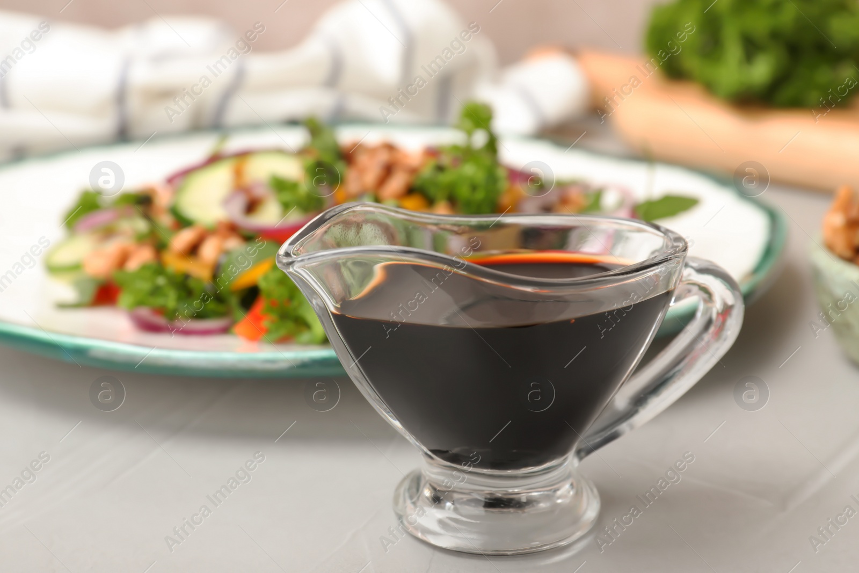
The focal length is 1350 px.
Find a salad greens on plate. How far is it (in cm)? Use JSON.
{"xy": [263, 206], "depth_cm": 51.2}
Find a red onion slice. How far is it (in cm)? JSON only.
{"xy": [177, 326], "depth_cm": 43.3}
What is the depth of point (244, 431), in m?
0.38
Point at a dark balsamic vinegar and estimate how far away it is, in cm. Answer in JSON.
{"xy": [492, 359], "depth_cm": 32.0}
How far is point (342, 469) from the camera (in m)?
0.37
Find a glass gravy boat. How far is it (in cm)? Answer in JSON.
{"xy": [508, 354], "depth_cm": 31.9}
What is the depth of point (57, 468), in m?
0.37
